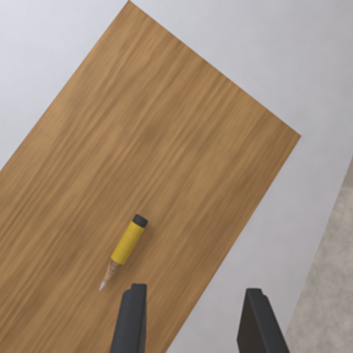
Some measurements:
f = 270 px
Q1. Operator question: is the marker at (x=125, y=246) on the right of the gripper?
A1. no

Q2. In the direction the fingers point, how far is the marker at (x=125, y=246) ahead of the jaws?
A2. 7 inches

